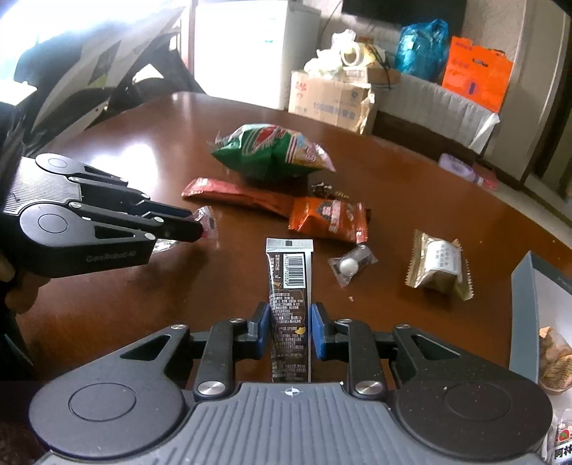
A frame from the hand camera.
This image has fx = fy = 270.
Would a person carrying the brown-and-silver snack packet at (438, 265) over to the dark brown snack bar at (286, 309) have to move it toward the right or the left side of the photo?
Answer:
left
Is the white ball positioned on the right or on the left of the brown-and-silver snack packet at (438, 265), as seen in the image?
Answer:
left
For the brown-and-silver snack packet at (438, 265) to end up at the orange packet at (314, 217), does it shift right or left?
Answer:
left
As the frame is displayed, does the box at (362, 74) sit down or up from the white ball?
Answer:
up
